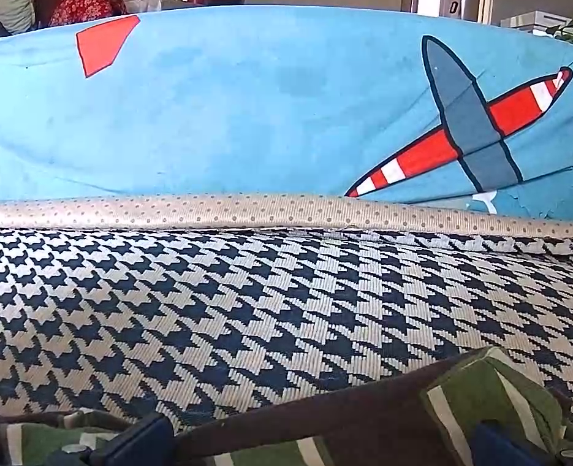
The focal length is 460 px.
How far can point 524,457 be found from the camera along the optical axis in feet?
0.271

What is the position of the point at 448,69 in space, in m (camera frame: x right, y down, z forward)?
(0.121, -0.132, 0.326)

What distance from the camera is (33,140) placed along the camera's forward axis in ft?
1.217

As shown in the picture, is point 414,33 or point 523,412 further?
point 414,33

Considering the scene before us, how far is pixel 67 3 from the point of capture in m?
1.494

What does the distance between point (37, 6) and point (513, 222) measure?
1.987 m

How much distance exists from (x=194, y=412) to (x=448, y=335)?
0.124 metres

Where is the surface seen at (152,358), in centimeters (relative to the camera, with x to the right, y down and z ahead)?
(-6.2, 5.6, 19.8)

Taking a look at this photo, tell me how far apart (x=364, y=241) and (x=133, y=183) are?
0.193 m

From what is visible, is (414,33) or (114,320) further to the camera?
(414,33)

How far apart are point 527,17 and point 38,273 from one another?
5.485ft

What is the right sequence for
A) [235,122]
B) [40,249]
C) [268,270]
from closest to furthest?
1. [268,270]
2. [40,249]
3. [235,122]

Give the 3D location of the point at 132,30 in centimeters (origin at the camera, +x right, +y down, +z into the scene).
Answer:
(-13.4, -18.0, 35.5)

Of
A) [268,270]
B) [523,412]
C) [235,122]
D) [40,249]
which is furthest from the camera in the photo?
[235,122]

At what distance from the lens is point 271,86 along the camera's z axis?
1.128ft

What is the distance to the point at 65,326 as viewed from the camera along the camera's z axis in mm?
222

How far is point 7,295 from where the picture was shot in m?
0.248

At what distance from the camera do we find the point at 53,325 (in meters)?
0.222

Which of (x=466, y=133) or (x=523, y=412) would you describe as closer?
(x=523, y=412)

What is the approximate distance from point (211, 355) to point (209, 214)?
150mm

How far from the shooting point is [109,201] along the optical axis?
1.140 feet

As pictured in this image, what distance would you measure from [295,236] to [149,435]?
0.735 ft

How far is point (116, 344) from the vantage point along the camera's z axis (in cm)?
20.8
